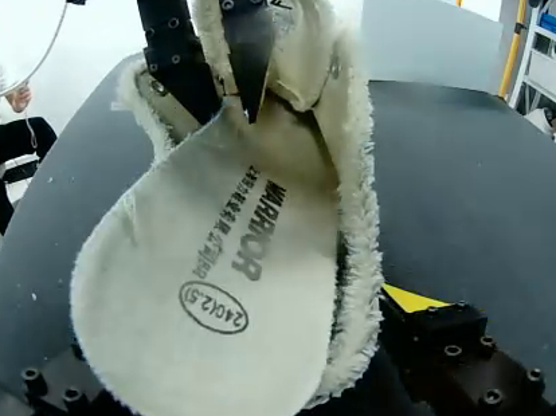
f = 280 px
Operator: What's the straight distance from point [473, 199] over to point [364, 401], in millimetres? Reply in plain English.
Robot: The vector from point [473, 199] to point [364, 401] has a length of 166 millimetres.
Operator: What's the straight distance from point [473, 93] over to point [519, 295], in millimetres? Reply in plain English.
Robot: The vector from point [473, 93] to point [519, 295] has a length of 395 millimetres.
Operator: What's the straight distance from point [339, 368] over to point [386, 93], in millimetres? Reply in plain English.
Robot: The vector from point [339, 368] to point [386, 93] has a length of 338 millimetres.
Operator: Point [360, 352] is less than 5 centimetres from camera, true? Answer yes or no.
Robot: no
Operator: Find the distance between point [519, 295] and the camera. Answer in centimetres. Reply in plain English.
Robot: Seen from the camera, point [519, 295] lies at a depth of 11.7 centimetres.
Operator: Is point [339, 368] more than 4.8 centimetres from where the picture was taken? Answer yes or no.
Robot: yes
